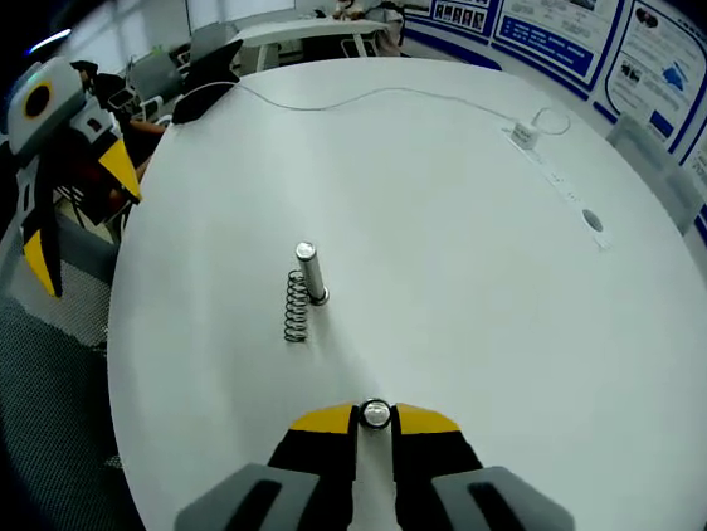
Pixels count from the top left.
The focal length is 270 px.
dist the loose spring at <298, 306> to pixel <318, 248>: 54 mm
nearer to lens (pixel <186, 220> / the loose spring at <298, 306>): the loose spring at <298, 306>
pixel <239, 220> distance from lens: 236 mm
